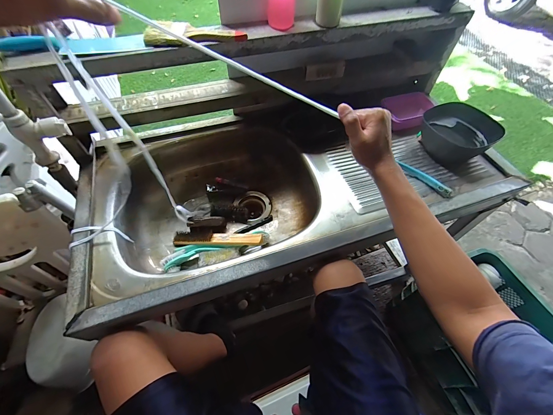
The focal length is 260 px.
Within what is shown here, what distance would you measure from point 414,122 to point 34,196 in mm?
1028

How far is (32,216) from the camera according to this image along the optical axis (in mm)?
731

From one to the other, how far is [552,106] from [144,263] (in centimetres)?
292.1

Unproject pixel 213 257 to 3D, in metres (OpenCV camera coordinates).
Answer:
(-0.147, 0.118, 0.610)

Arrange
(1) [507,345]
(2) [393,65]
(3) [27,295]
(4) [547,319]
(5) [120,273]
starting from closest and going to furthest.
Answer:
(1) [507,345], (5) [120,273], (2) [393,65], (4) [547,319], (3) [27,295]

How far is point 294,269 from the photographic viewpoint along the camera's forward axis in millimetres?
1168

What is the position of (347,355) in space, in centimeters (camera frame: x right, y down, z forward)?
(12.1, 25.2, 44.1)

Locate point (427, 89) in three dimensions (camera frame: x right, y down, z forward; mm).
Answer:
(467, -364, 802)

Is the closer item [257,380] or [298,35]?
[298,35]

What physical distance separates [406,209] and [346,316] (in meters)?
0.219

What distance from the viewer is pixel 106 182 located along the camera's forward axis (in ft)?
2.003

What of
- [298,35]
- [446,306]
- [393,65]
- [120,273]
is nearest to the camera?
[446,306]

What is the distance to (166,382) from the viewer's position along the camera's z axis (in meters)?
0.432

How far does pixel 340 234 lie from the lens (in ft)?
1.758

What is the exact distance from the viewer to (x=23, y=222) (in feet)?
2.390

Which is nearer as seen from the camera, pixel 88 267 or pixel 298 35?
pixel 88 267

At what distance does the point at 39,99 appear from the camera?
19.47 inches

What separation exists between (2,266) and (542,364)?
1269 mm

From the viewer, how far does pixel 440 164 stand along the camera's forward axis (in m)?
0.666

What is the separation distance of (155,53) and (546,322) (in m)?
1.309

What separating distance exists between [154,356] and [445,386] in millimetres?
926

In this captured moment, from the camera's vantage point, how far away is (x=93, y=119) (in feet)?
1.128

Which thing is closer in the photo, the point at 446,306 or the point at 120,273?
the point at 446,306
